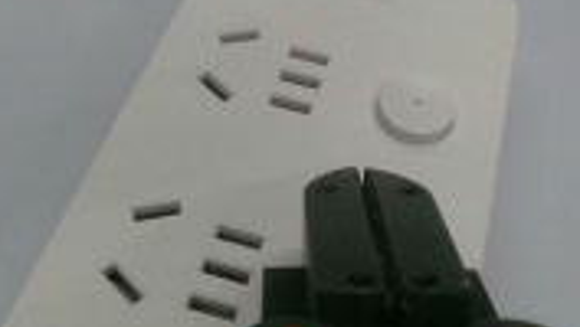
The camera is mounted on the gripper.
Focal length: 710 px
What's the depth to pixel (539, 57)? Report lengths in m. around 0.19 m
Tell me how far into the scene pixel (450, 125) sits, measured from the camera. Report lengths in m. around 0.13 m
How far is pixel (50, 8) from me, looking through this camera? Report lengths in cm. around 19 cm
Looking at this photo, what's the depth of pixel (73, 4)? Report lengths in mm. around 188 mm
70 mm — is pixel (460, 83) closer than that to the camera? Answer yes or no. no
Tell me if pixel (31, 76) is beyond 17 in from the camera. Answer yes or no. no
